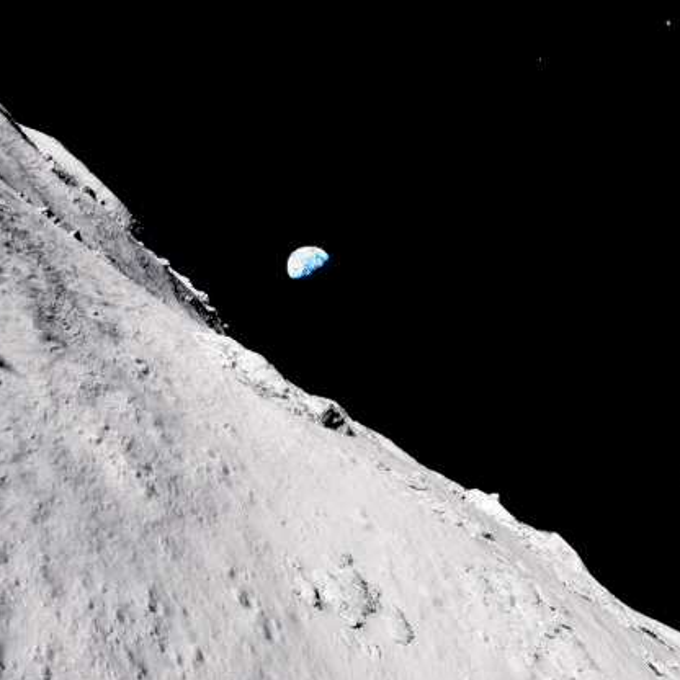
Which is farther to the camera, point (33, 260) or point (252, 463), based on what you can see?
point (33, 260)

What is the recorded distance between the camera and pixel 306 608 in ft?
57.6

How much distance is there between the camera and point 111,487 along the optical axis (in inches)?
618

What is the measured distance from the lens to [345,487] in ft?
99.0

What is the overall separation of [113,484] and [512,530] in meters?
38.8

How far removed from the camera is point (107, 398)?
20923 mm

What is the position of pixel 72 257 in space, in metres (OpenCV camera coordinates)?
(-21.40, -6.55, 40.55)

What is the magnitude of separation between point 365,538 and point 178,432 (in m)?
10.3

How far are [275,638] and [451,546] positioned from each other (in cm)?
1767

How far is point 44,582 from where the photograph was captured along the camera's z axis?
10.4 m

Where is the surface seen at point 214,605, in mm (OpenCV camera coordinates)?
(-3462, 7285, 14276)

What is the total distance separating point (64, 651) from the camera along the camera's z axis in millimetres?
9296

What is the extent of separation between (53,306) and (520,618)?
90.5 feet

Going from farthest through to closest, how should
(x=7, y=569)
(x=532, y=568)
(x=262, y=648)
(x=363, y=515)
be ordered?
(x=532, y=568)
(x=363, y=515)
(x=262, y=648)
(x=7, y=569)

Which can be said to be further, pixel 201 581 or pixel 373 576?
pixel 373 576

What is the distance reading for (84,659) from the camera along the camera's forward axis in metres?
9.46

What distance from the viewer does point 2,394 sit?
15.4 meters

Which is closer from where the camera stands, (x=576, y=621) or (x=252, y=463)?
(x=252, y=463)

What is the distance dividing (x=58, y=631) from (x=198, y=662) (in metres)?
3.51

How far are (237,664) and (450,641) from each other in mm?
11853

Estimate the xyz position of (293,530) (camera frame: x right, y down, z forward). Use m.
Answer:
(-2.02, 8.03, 22.08)

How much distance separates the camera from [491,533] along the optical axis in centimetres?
3734

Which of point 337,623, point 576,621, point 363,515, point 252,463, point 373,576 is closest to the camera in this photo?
point 337,623
